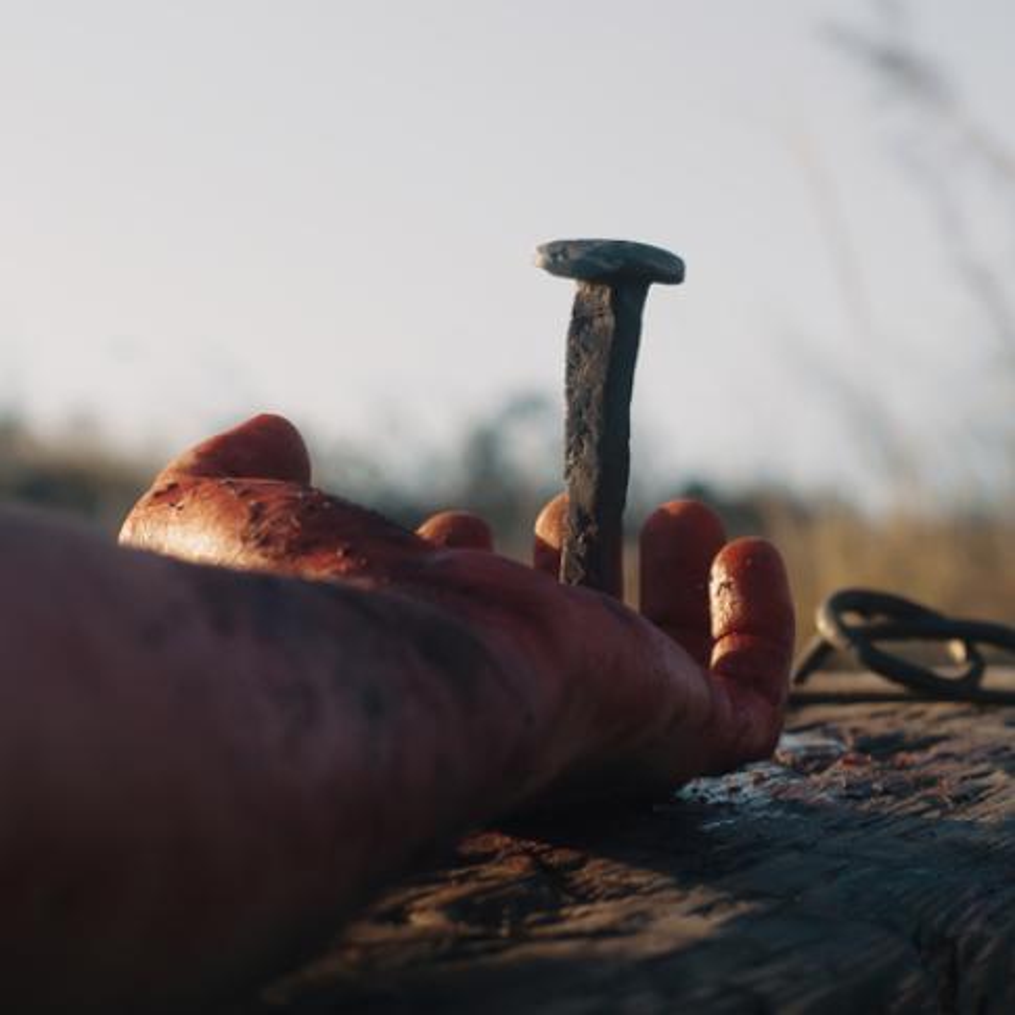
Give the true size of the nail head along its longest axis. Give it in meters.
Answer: 0.024 meters.
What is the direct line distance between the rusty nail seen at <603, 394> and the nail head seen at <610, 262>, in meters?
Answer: 0.022 meters.
